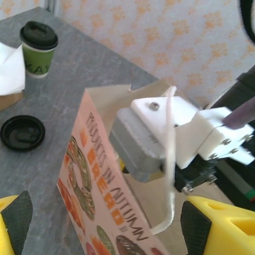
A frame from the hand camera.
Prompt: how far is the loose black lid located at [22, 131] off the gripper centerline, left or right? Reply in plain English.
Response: Lining my fingers up with the loose black lid located at [22, 131] takes a sideways move of 18.0cm to the left.

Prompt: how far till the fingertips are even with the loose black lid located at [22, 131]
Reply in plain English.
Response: Along the gripper's pointing direction, the loose black lid located at [22, 131] lies ahead of the fingertips by 33.2cm.

